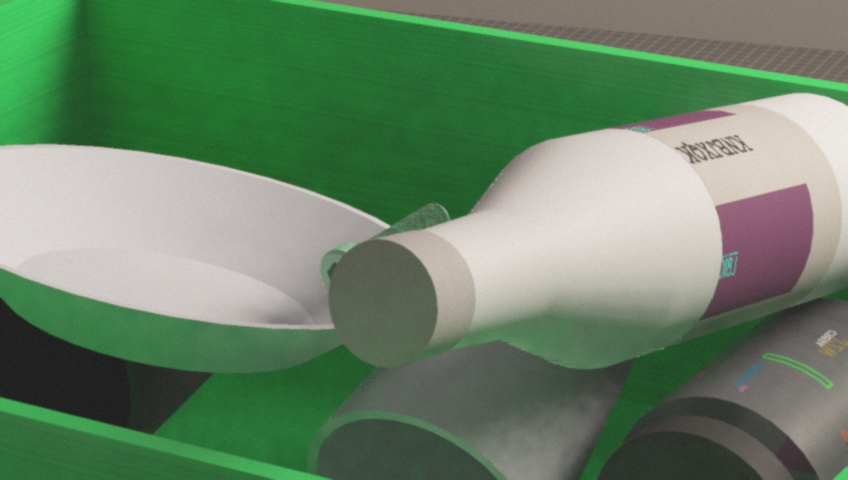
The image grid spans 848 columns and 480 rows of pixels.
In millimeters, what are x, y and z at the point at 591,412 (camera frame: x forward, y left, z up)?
(876, -47, -48)

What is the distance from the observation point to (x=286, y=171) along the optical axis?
41.24 inches

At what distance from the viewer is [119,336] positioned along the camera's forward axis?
0.831m

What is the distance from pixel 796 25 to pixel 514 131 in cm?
276.6

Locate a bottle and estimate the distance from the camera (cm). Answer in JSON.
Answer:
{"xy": [617, 241], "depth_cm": 77.0}

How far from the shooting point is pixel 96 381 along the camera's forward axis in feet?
3.276

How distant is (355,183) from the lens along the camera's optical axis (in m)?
1.034

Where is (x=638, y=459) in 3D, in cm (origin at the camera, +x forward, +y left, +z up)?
(84.2, -5.8, -5.9)

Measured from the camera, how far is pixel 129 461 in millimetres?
718

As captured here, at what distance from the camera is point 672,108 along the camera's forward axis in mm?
958

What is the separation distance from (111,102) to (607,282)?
1.150ft

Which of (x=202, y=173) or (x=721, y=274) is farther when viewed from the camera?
(x=202, y=173)

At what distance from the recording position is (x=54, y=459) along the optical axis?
0.731 metres

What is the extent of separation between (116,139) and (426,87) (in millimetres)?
134

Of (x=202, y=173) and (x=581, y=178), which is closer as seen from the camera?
(x=581, y=178)

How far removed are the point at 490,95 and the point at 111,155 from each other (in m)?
0.127

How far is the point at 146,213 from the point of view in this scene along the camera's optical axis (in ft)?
3.080

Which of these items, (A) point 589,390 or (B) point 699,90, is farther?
(B) point 699,90
